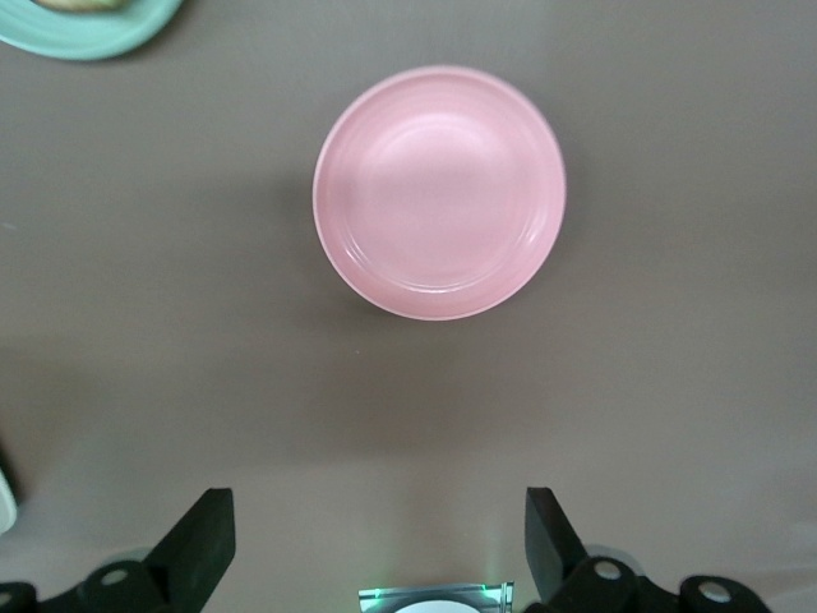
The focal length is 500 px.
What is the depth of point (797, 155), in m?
0.407
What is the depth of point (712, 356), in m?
0.484
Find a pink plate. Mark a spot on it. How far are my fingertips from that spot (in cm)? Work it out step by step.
Where the fingertips would meet: at (381, 499), depth ~ 16.4 cm
Pink plate: at (438, 192), depth ~ 40.4 cm
Forward = object depth - fingertip depth = 40.4 - 16.4 = 24.0 cm
Right of the fingertips ~ 3.2 cm
Down from the fingertips ~ -16.0 cm
Distance = sqrt(forward**2 + right**2 + down**2) = sqrt(24.0**2 + 3.2**2 + (-16.0)**2) = 29.0 cm
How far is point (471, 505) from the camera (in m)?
0.549
